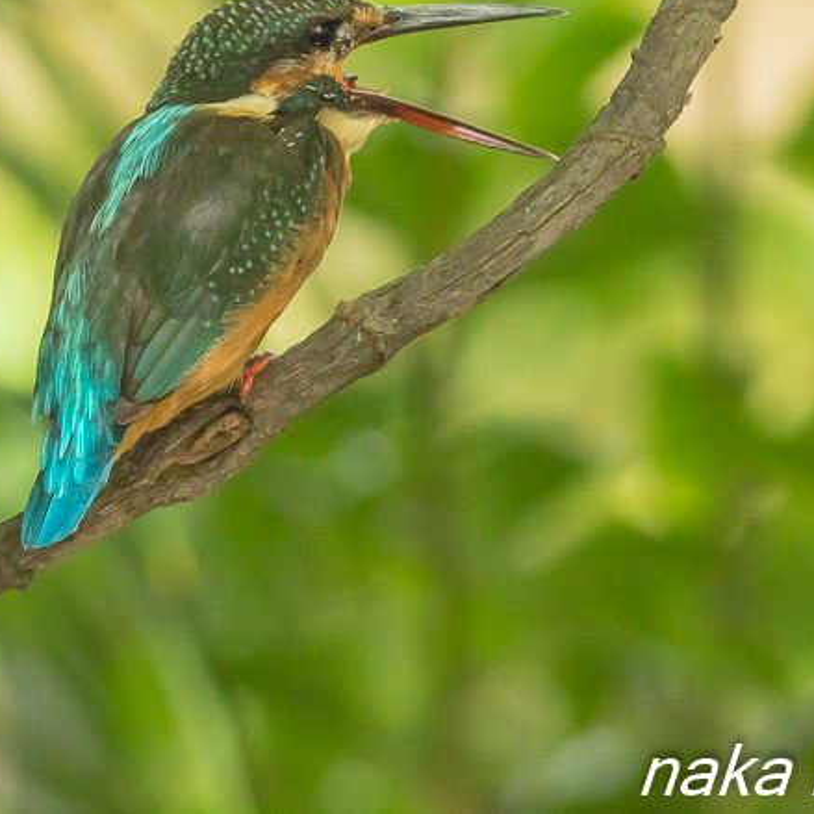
<question>how far away is pixel (295, 76) from the kingfisher at pixel (212, 225)
[A] 0.04m [B] 0.07m [C] 0.16m [D] 0.02m</question>
<answer>A</answer>
<question>Distance of the kingfisher from the lens?
[A] 0.42m [B] 0.81m [C] 2.98m [D] 1.55m</question>
<answer>A</answer>
<question>Please compute the straight-line distance between pixel (71, 488) and pixel (199, 210).
[A] 0.09m [B] 0.05m [C] 0.03m [D] 0.02m</question>
<answer>B</answer>
<question>what depth is pixel (199, 210) at
[A] 0.66m [B] 0.42m</question>
<answer>B</answer>
<question>i need the depth for pixel (295, 76)
[A] 0.44m [B] 0.30m [C] 0.21m [D] 0.14m</question>
<answer>A</answer>
